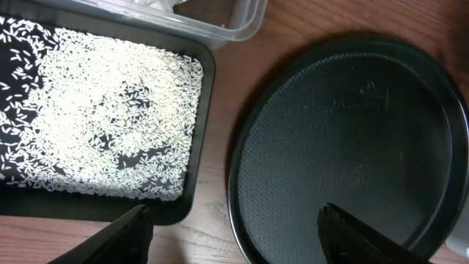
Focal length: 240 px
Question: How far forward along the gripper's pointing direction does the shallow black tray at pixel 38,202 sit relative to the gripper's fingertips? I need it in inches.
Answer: approx. 4.4in

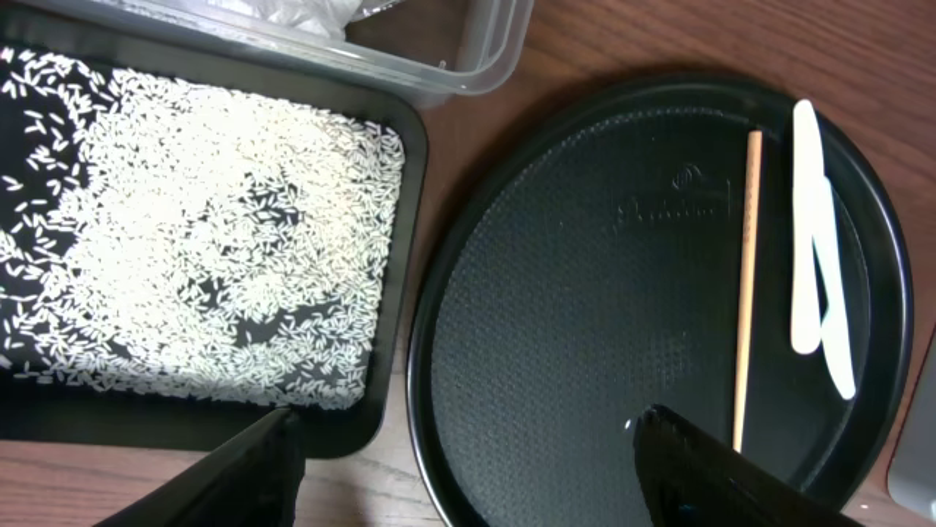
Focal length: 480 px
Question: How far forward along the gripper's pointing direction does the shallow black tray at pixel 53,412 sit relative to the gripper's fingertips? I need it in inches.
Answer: approx. 4.3in

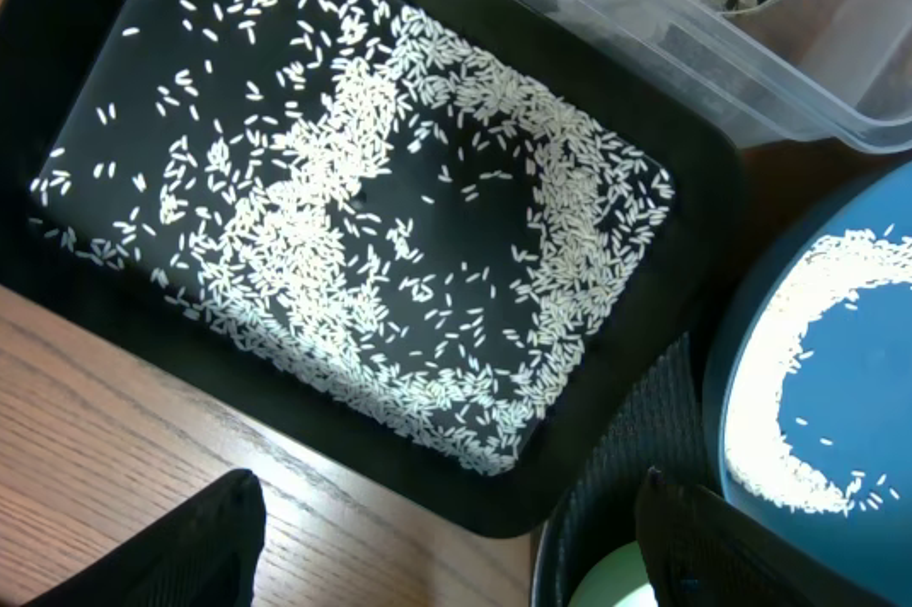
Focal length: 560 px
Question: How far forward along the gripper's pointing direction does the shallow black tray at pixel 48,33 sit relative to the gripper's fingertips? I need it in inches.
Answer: approx. 6.5in

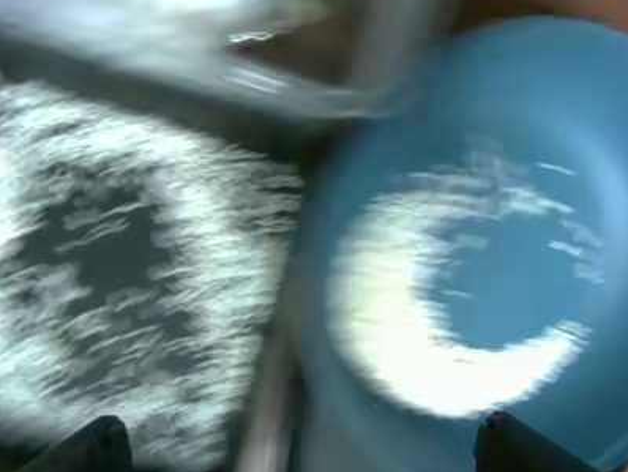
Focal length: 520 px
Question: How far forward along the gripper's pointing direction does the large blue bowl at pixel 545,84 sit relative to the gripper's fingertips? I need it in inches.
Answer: approx. 6.6in

